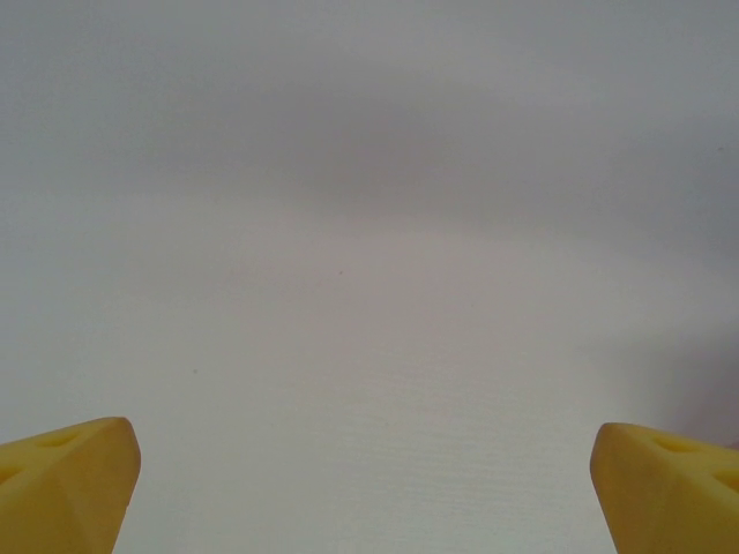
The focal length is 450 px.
Farther one, pixel (552, 130) or pixel (30, 448)?
Pixel (552, 130)
i need the depth for pixel (113, 59)
I need it in cm.
29 cm
For the log: distance between pixel (341, 46) and pixel (552, 130)? I need it in cm.
16 cm
